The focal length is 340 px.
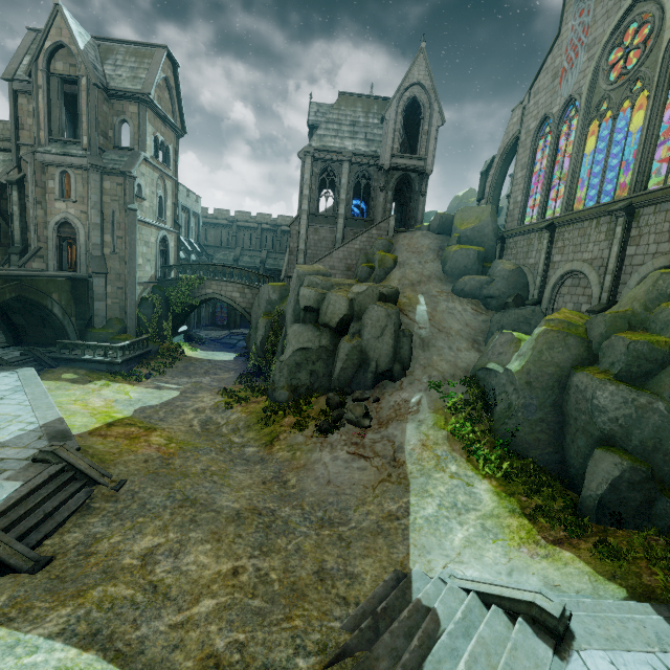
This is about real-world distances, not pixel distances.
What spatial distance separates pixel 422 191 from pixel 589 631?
3026 cm

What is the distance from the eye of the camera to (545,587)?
7.95m

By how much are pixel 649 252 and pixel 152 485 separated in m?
20.4

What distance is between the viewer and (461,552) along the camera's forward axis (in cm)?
900

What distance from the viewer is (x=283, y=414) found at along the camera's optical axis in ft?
54.1

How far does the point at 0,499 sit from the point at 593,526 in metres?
15.6

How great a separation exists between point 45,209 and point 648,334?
111 feet

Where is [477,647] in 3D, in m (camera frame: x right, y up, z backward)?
(2.53, -5.54, -5.94)

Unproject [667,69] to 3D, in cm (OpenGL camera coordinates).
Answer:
(1363, 1088, -1373)

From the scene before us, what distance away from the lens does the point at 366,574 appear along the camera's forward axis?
8.35m

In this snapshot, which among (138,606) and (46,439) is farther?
(46,439)

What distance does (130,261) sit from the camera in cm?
2403

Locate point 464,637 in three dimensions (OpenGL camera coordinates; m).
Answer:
(2.43, -5.68, -6.30)

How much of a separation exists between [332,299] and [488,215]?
46.7ft

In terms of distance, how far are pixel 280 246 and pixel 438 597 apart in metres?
46.7

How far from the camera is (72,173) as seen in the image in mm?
23047

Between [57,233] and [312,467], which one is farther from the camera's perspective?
[57,233]

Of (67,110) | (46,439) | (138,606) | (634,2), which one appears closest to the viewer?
(138,606)

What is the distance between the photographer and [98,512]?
936cm

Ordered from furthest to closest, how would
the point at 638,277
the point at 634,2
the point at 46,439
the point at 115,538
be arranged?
the point at 634,2 → the point at 638,277 → the point at 46,439 → the point at 115,538

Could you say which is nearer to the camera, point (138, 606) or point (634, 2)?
point (138, 606)

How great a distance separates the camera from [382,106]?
31.4 meters

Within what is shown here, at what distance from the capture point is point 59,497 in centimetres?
919
